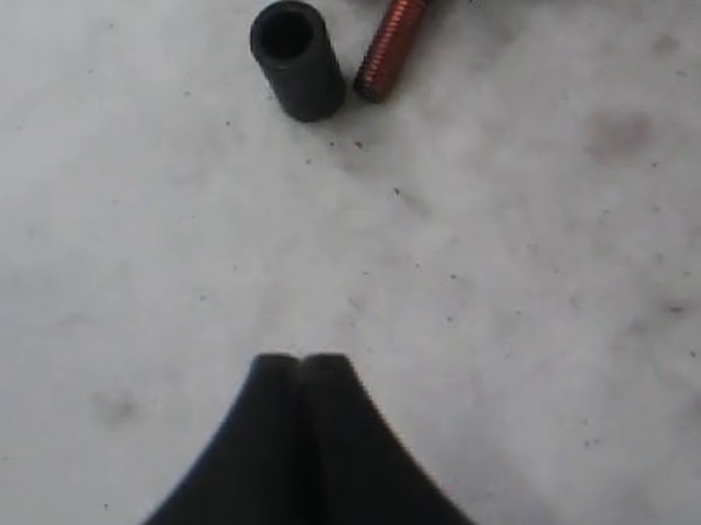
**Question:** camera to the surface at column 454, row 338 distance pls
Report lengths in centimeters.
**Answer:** about 20.3 cm

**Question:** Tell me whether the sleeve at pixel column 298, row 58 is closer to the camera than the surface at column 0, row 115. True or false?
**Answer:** true

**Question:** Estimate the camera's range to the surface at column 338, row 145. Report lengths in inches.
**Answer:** about 8.5 in

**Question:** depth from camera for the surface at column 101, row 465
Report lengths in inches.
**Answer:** about 8.3 in

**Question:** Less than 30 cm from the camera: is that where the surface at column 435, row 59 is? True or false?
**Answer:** true

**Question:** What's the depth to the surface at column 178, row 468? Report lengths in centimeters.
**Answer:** about 20.8 cm

